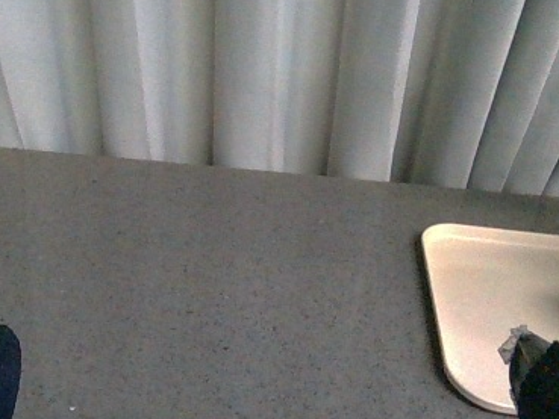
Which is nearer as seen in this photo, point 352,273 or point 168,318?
point 168,318

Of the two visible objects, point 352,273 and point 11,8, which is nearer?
point 352,273

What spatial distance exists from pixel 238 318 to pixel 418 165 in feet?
1.078

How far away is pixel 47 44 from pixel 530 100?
1.669 ft

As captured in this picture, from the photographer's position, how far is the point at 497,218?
647 millimetres

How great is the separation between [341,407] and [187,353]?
11.4 cm

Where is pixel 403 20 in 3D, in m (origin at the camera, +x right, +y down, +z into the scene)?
(0.115, -0.177, 0.586)

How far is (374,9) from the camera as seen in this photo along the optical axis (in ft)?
1.928

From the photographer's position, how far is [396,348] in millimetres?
457

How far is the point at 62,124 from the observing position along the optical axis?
0.706m

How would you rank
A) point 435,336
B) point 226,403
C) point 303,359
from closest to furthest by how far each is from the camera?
1. point 226,403
2. point 303,359
3. point 435,336

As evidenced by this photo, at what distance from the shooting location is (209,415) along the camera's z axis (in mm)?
382

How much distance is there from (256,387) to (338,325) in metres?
0.095

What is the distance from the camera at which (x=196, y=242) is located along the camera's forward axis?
22.07 inches

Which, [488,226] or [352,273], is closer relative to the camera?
[352,273]

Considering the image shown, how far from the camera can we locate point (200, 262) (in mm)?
531

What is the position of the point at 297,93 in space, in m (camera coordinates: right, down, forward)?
(0.018, -0.127, 0.670)

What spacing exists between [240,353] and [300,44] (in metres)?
0.344

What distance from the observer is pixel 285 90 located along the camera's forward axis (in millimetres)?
662

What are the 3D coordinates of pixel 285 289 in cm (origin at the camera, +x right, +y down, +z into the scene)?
(0.4, 6.7, 50.8)

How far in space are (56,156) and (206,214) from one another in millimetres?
228

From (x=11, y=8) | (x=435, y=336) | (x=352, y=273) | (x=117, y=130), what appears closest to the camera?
(x=435, y=336)

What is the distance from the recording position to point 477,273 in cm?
55.2
